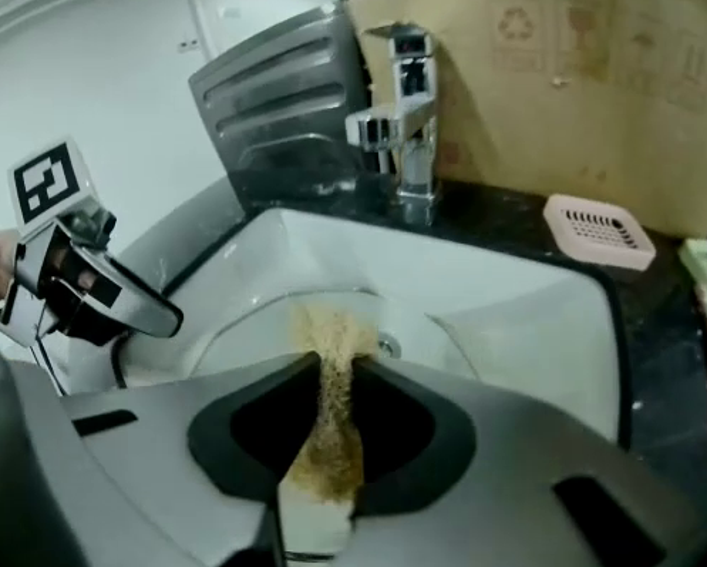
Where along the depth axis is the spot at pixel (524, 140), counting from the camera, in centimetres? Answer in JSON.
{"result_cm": 16.8}
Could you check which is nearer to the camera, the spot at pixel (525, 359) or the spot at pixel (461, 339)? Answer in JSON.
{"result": "spot at pixel (525, 359)"}
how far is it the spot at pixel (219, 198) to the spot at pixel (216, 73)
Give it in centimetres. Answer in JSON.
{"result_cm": 34.0}
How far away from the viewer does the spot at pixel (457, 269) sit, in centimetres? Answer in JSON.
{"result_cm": 22.6}
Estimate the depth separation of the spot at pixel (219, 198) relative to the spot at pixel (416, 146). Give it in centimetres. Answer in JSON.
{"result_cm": 17.6}
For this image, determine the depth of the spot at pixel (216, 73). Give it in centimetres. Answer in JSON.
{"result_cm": 30.9}
